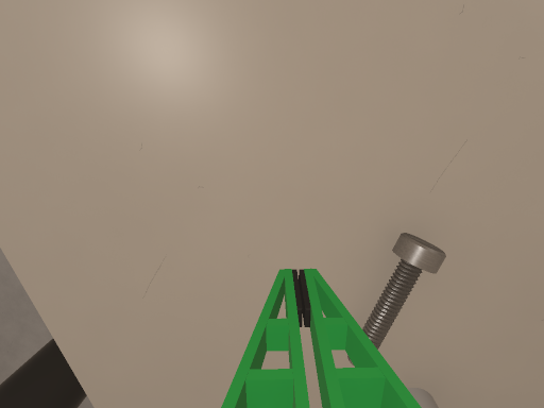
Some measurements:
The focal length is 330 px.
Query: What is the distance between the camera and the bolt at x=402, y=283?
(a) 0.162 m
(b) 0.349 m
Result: (a) 0.162 m
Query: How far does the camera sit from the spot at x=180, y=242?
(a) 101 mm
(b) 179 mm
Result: (b) 179 mm
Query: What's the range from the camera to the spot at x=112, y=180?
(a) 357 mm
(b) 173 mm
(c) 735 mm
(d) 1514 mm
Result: (b) 173 mm
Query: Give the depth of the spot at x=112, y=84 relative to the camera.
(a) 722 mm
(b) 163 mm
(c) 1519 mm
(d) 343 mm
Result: (b) 163 mm
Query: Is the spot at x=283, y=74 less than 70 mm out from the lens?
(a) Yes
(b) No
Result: (b) No
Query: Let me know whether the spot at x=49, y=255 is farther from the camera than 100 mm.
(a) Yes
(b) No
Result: (a) Yes
